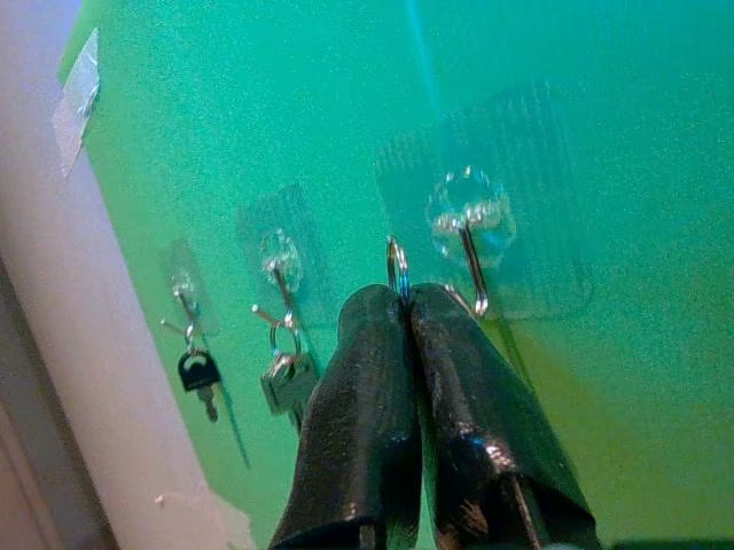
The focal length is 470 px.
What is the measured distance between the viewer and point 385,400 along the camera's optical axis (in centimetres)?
6.5

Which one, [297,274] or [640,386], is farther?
[297,274]

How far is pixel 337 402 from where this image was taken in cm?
6.5

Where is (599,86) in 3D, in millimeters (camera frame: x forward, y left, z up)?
(91, -46, 36)

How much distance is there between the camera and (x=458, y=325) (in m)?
0.081

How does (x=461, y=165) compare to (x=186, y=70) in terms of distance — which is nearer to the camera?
(x=461, y=165)

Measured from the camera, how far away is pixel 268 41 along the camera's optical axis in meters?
0.152

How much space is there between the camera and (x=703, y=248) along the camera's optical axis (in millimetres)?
87

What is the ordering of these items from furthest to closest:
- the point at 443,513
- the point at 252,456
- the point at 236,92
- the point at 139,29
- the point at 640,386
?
1. the point at 252,456
2. the point at 139,29
3. the point at 236,92
4. the point at 640,386
5. the point at 443,513

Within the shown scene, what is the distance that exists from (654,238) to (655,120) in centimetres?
2.3

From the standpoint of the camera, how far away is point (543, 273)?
0.111m

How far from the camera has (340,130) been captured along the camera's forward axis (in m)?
0.141

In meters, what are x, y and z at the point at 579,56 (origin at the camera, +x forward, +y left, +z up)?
(0.092, -0.042, 0.042)

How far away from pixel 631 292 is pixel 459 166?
0.049 meters

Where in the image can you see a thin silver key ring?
(396, 265)

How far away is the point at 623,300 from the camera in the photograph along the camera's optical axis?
0.328 feet

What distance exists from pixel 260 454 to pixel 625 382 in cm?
20.4

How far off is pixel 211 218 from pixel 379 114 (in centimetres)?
11.7
